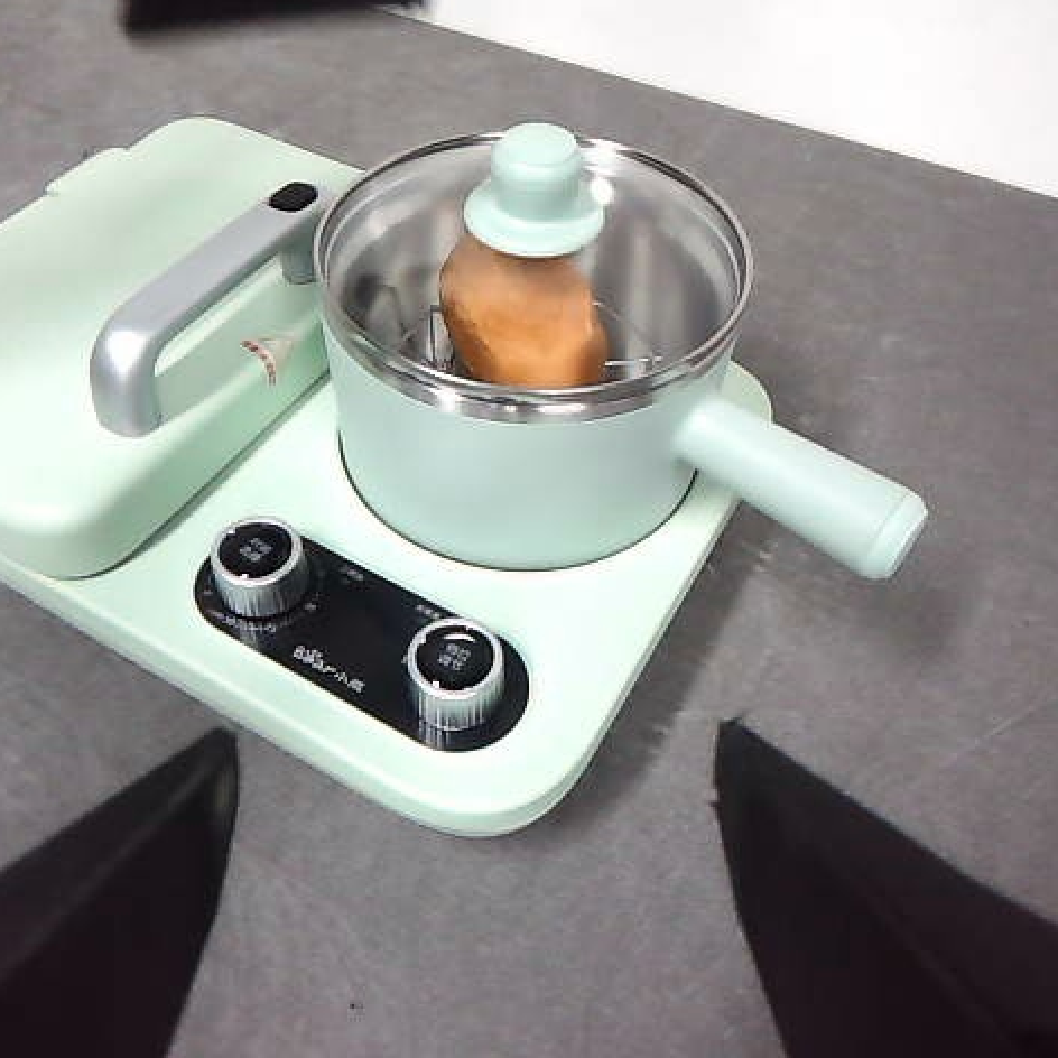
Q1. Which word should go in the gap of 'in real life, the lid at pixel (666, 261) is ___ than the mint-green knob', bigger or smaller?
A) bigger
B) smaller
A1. A)

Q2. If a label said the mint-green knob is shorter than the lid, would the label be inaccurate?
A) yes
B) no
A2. B)

